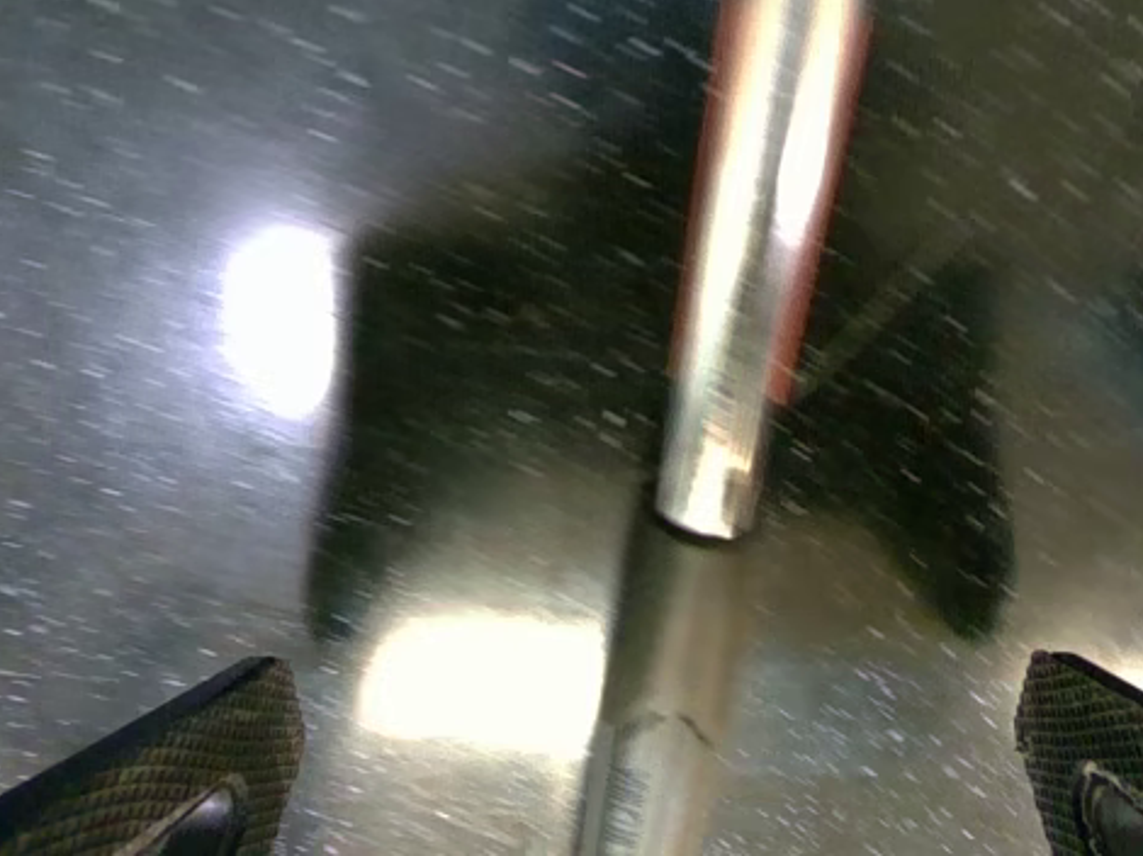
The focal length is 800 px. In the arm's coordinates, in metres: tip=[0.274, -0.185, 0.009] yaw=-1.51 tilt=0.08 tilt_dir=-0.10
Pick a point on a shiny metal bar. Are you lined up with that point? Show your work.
Shiny metal bar: at (735, 271)
Where the gripper would land: (661, 670)
Offset right in the image ≈ 0.006 m
Offset up in the image ≈ 0.052 m
Image right, in the arm's axes = (cos(yaw), sin(yaw)) = (cos(-1.51), sin(-1.51)) = (0.061, -0.998)
Image up, in the arm's axes = (-sin(yaw), cos(yaw)) = (0.998, 0.061)
Move = offset right × image right + offset up × image up = 0.006 × (0.061, -0.998) + 0.052 × (0.998, 0.061) = (0.052, -0.003) m
Target = tip + move = (0.274, -0.185) + (0.052, -0.003) = (0.326, -0.188) m
Length of the move = √(0.052² + (-0.003)²) = 0.052 m
Lined up (within 0.02 m)? 0.052 ≥ 0.02, so no
